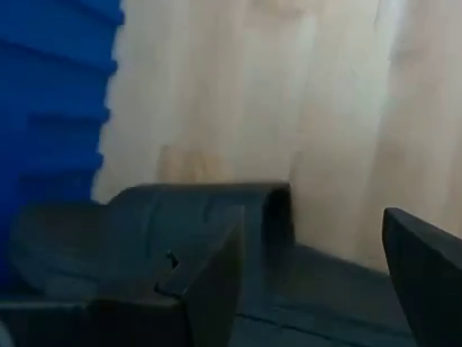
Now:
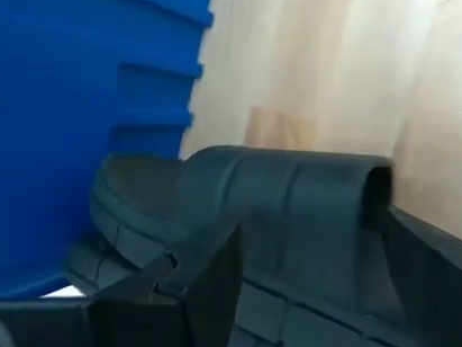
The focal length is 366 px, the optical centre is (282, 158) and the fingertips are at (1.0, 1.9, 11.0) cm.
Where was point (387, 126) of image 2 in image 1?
[281, 154]
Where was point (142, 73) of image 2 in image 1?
[51, 123]
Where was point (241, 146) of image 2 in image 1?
[156, 183]
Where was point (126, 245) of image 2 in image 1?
[55, 287]
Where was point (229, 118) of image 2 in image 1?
[140, 158]
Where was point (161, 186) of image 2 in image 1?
[86, 229]
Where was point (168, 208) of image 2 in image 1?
[95, 249]
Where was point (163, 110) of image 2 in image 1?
[73, 157]
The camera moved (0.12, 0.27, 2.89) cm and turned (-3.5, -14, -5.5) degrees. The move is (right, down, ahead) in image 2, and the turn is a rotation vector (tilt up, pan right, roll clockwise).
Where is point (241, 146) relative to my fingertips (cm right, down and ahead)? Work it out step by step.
Match in image 1: (156, 183)
Lens distortion: small
With the camera's turn undone = (156, 183) rotated by (3.5, 14, 5.5) degrees = (249, 152)
Disparity in x = 249 - 241 = 8 px, too small to triangulate
Depth: about 15.0 cm
Right of the camera = (x - centre x) * depth / focal length = (241 - 282) * 15.0 / 366 = -1.7 cm
Down from the camera = (y - centre y) * depth / focal length = (146 - 158) * 15.0 / 366 = -0.5 cm
From the fingertips = (right, down, depth) - fingertips = (-1.7, -0.5, 15.0) - (1.0, 1.9, 11.0) = (-2.7, -2.4, 4.0) cm
If I closed now, would that point be between the fingertips? no
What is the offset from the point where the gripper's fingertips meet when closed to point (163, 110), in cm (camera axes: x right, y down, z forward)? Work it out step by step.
Match in image 1: (73, 157)
Lens distortion: small, but the shift is too small to rely on once the turn is undone
Depth: about 21.7 cm
Right of the camera = (x - centre x) * depth / focal length = (163 - 282) * 21.7 / 366 = -7.1 cm
Down from the camera = (y - centre y) * depth / focal length = (110 - 158) * 21.7 / 366 = -2.8 cm
From the fingertips = (right, down, depth) - fingertips = (-7.1, -2.8, 21.7) - (1.0, 1.9, 11.0) = (-8.1, -4.7, 10.7) cm
If I closed now, would that point be between the fingertips? no
